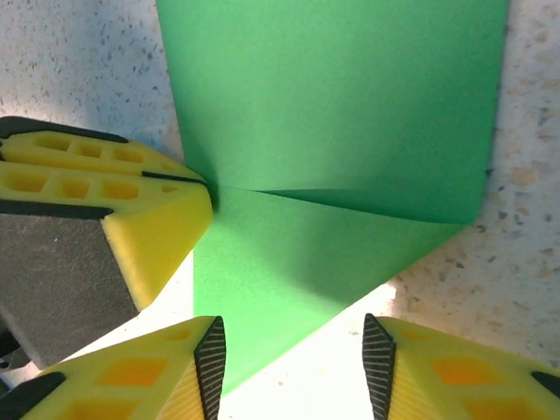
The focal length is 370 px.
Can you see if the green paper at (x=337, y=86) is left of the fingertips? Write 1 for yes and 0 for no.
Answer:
0
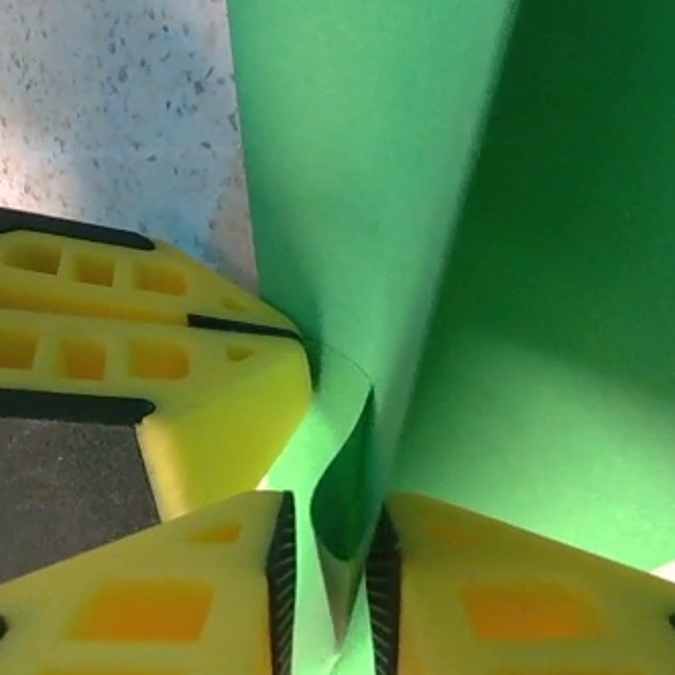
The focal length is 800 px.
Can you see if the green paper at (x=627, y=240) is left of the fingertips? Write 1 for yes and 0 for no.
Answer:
0
